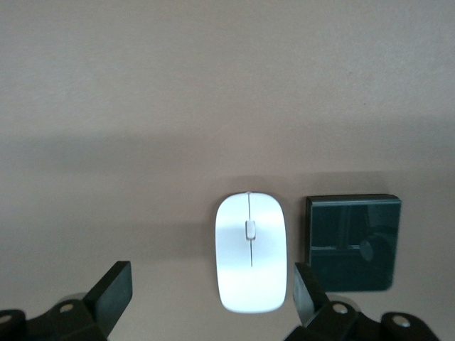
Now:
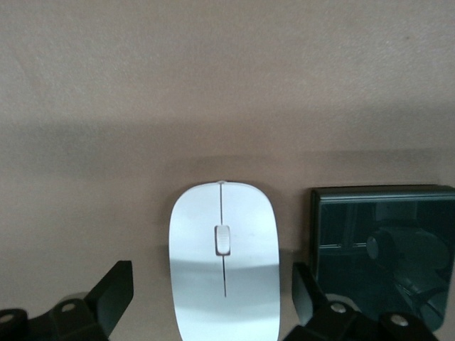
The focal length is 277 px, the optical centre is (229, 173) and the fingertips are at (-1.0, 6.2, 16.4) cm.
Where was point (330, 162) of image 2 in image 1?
[319, 177]
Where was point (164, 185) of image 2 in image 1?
[204, 193]
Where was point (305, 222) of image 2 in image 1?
[302, 223]
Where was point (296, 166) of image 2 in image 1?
[296, 182]
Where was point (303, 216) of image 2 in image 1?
[301, 216]
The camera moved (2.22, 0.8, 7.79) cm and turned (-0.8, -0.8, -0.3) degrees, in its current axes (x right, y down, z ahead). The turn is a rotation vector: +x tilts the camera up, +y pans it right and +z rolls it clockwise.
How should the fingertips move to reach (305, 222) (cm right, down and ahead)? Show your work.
Same point in image 1: (302, 223)
Lens distortion: small
With the camera's turn undone = (302, 223) rotated by (0.8, 0.8, 0.3) degrees = (306, 220)
Parallax in y = 220 - 222 = -2 px, too small to triangulate
Depth by eye ≈ 15.4 cm
Right of the camera = (x - centre x) * depth / focal length = (305 - 229) * 15.4 / 277 = 4.2 cm
Down from the camera = (y - centre y) * depth / focal length = (222 - 173) * 15.4 / 277 = 2.7 cm
From the fingertips = (right, down, depth) - fingertips = (4.2, 2.7, 15.4) - (-1.0, 6.2, 16.4) = (5.2, -3.5, -1.0) cm
Would the fingertips close on that exact spot? no
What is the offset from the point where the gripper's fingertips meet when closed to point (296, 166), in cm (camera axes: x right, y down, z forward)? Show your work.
Same point in image 1: (296, 182)
Lens distortion: small, but the parallax is too slight for a reliable depth
Depth by eye ≈ 14.7 cm
Right of the camera = (x - centre x) * depth / focal length = (296 - 229) * 14.7 / 277 = 3.6 cm
Down from the camera = (y - centre y) * depth / focal length = (166 - 173) * 14.7 / 277 = -0.4 cm
From the fingertips = (right, down, depth) - fingertips = (3.6, -0.4, 14.7) - (-1.0, 6.2, 16.4) = (4.6, -6.6, -1.7) cm
Would the fingertips close on that exact spot? no
